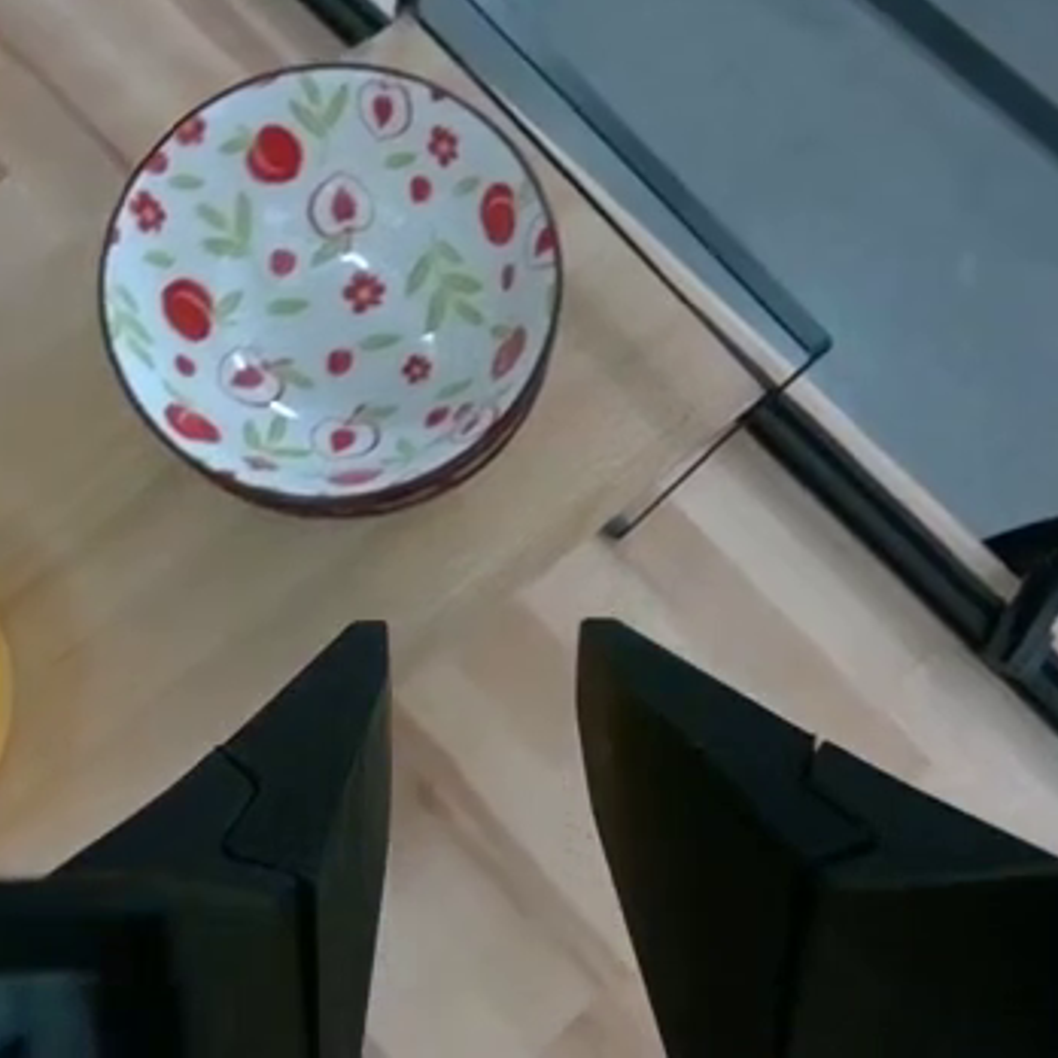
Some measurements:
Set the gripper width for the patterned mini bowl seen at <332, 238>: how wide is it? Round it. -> 12 cm
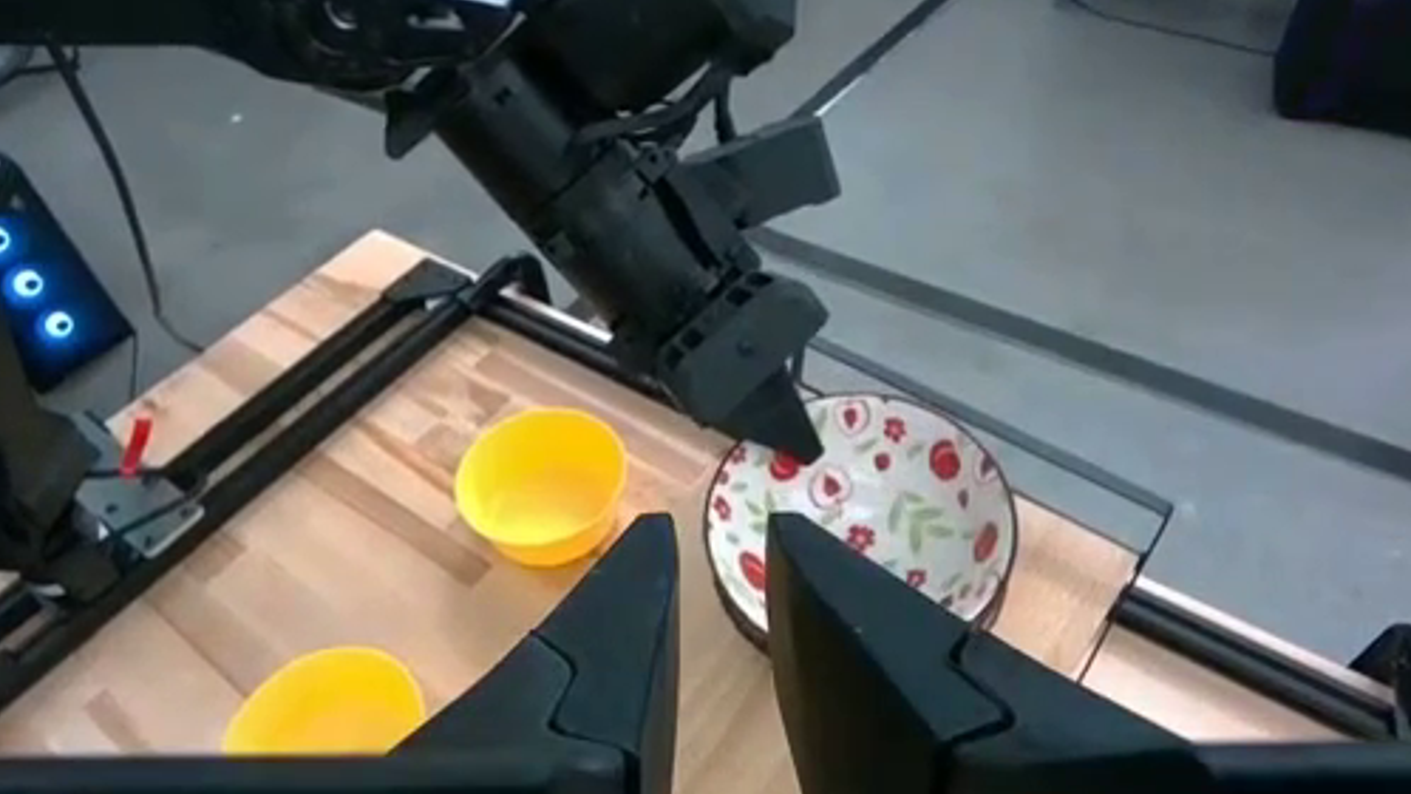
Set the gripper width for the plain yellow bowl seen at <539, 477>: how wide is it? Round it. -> 11 cm
